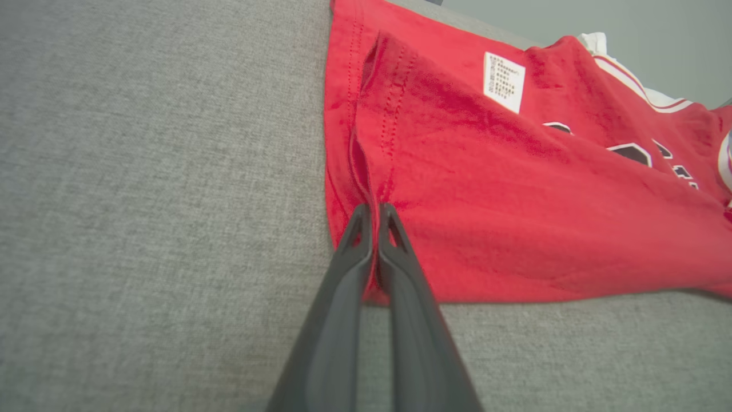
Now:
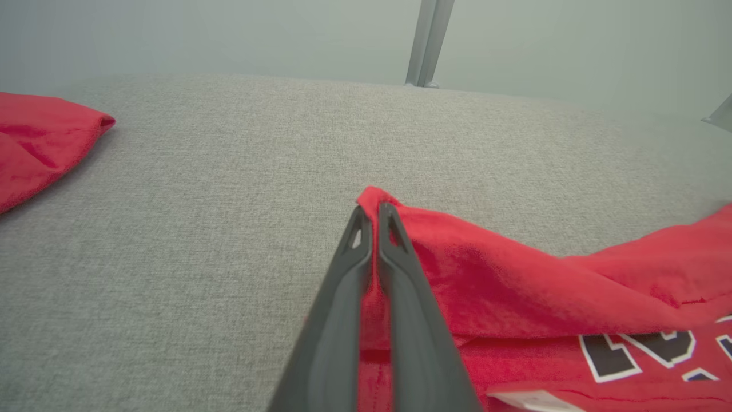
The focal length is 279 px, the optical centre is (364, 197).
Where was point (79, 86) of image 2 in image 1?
out of view
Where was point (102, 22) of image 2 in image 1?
out of view
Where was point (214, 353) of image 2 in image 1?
[71, 168]
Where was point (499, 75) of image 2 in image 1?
[507, 29]
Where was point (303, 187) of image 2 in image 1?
[248, 32]
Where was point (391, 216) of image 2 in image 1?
on the gripper
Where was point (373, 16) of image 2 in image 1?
out of view
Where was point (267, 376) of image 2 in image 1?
[135, 205]
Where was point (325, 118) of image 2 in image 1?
out of view
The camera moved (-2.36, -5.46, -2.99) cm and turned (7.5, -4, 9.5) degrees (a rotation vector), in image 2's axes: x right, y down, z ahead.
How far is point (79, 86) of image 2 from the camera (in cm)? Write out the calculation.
Match in image 1: out of view, so can't triangulate
Depth by eye ≈ 29.9 cm
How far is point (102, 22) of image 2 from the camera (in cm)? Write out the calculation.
Match in image 1: out of view, so can't triangulate
Depth by eye ≈ 52.6 cm
